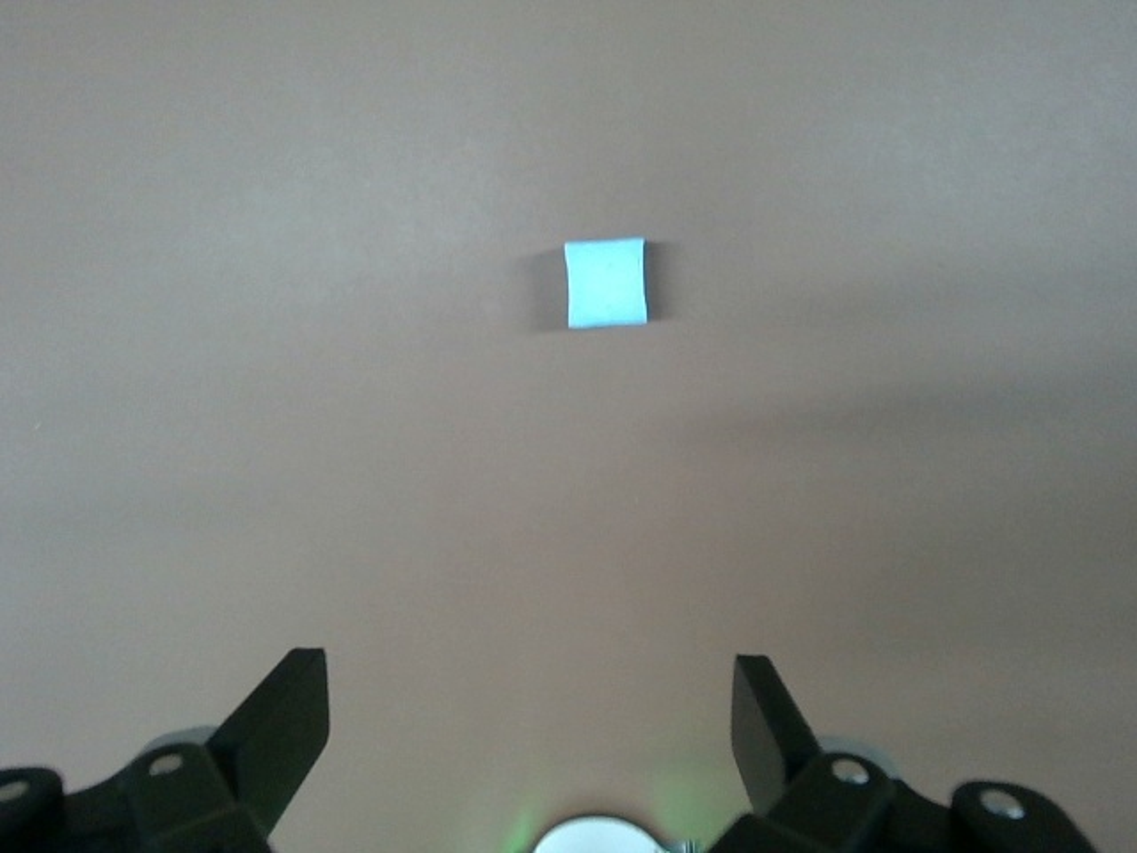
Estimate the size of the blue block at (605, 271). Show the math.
Physical span ≈ 6.7 cm
Opposite edges: (604, 239), (609, 326)
Span in the image = √((609 − 604)² + (326 − 239)²) = 87 px
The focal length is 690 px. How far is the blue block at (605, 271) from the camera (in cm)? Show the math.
Depth = focal length × physical span / span in the image = 690 × 6.7 / 87 = 53.1 cm
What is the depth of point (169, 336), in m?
0.595
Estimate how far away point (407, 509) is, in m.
0.622
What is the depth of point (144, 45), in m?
0.538
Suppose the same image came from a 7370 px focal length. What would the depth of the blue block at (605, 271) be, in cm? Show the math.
Depth = focal length × physical span / span in the image = 7370 × 6.7 / 87 = 567.6 cm
